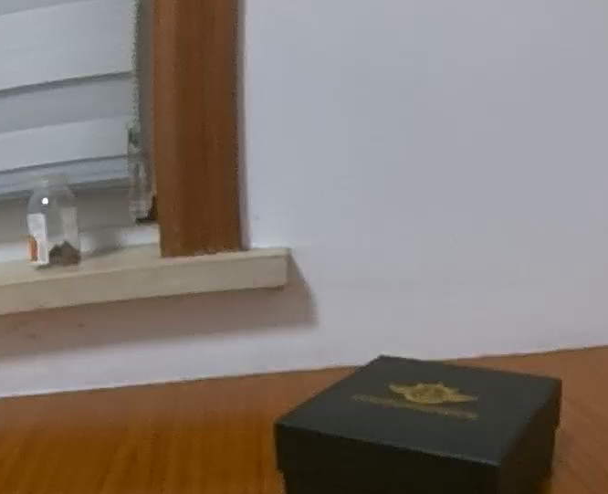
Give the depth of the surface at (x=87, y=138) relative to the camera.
65.0 centimetres

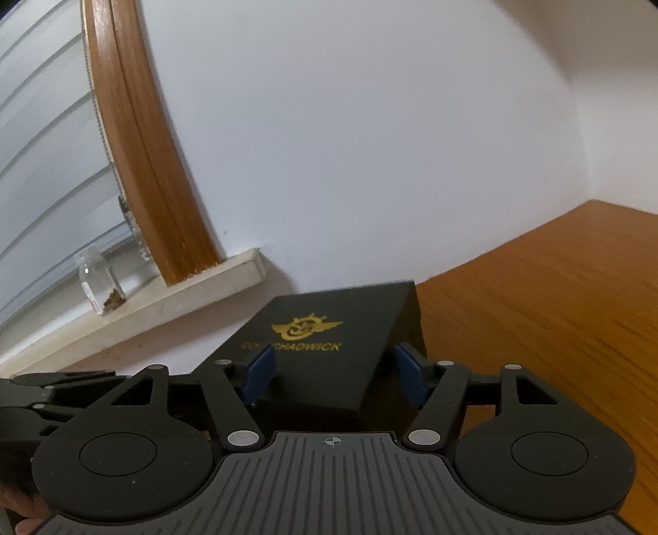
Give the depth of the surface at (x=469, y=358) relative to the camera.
23.2 centimetres

